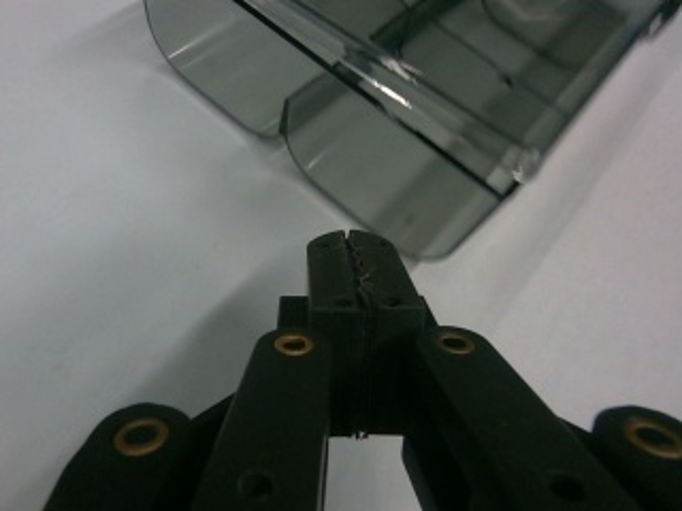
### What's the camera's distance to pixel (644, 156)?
Roughly 0.184 m.

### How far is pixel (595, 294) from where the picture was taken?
Roughly 0.151 m.

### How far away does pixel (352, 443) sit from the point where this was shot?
Roughly 0.116 m.

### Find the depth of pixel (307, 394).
Roughly 0.060 m.

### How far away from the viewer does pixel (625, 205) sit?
Roughly 0.171 m.

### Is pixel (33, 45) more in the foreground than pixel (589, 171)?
Yes.

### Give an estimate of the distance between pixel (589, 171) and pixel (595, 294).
Roughly 0.050 m.

